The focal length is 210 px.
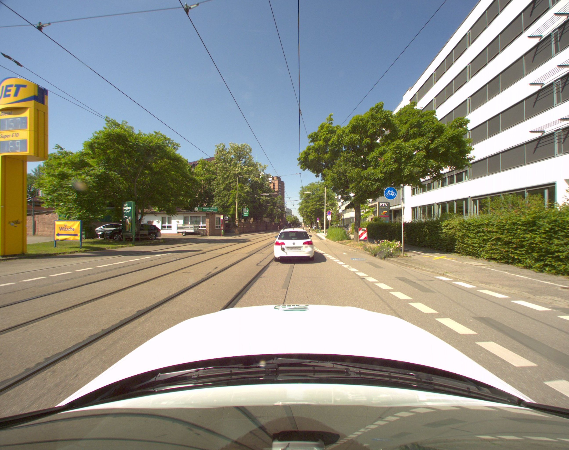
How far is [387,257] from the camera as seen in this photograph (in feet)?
32.4

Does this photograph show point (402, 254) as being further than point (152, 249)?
No

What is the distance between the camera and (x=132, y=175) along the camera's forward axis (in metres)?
21.7

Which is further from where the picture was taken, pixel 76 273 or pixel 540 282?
pixel 76 273

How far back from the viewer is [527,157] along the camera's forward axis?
14780mm

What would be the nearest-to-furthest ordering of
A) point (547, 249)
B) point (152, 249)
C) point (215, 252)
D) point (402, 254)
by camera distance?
point (547, 249) → point (402, 254) → point (215, 252) → point (152, 249)

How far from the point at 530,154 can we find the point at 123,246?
28845mm

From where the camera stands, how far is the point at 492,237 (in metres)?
8.10

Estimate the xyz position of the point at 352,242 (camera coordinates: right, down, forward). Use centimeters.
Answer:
(495, 147, 1656)

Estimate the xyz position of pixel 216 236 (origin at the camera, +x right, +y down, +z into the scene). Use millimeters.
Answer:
(-10420, 1867, 30615)

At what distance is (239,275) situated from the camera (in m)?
6.77

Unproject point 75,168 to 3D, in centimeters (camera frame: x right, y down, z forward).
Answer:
(-1688, -432, 1685)

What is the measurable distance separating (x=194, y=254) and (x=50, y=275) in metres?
5.75

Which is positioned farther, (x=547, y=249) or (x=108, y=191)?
(x=108, y=191)

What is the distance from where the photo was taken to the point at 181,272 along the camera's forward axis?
286 inches

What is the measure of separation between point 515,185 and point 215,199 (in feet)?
194

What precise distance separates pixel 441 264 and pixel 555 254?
2.78 metres

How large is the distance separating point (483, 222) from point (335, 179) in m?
9.02

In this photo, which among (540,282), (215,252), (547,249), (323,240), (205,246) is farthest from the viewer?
(323,240)

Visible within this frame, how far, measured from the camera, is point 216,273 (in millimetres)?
7028

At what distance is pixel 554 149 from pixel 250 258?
19435mm

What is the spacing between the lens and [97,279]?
6350mm

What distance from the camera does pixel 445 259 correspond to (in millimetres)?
8931
